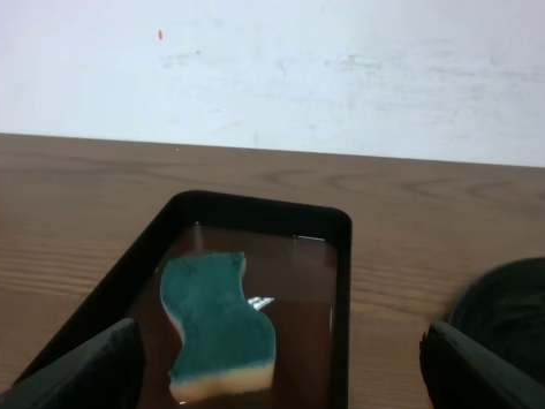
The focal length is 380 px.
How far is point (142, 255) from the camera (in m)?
0.33
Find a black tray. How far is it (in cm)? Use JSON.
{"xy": [216, 209], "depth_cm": 40.3}
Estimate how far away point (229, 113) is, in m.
0.59
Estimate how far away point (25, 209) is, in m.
0.43
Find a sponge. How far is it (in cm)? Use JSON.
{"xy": [226, 358], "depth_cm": 24.1}
